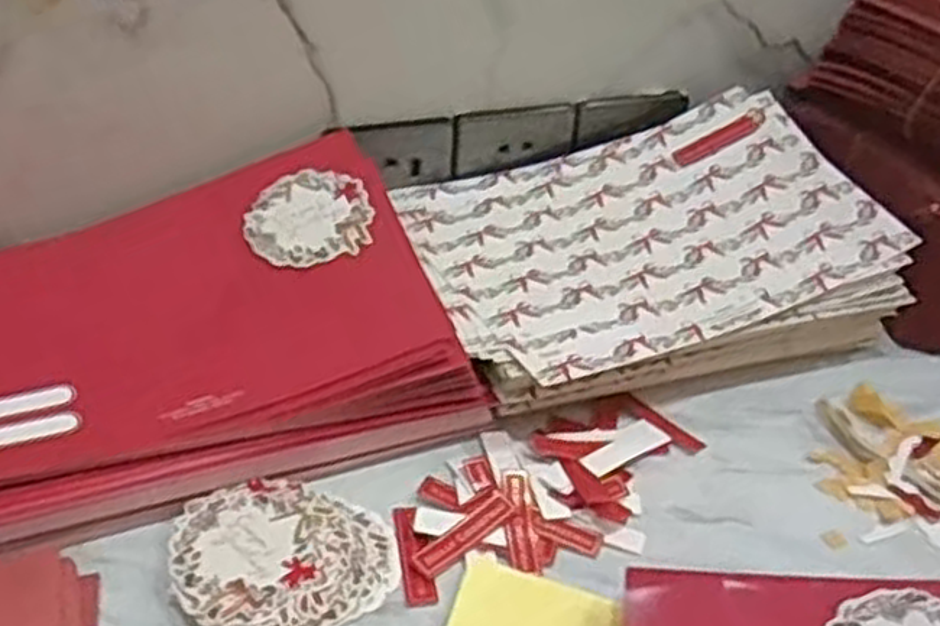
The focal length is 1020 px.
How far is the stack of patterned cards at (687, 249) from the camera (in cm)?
62.1
